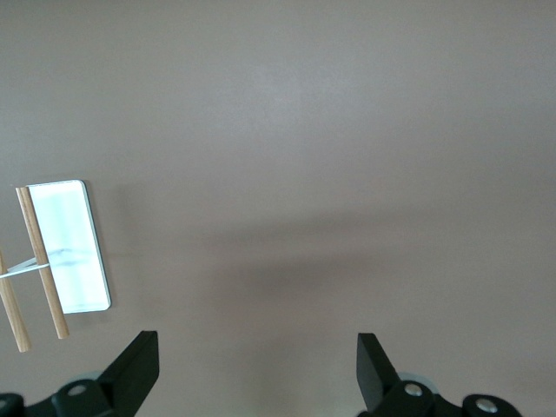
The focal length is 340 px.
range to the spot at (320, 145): 54.4 cm.
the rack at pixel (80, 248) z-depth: 59.6 cm.
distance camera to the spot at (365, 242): 57.1 cm.
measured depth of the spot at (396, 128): 53.3 cm.
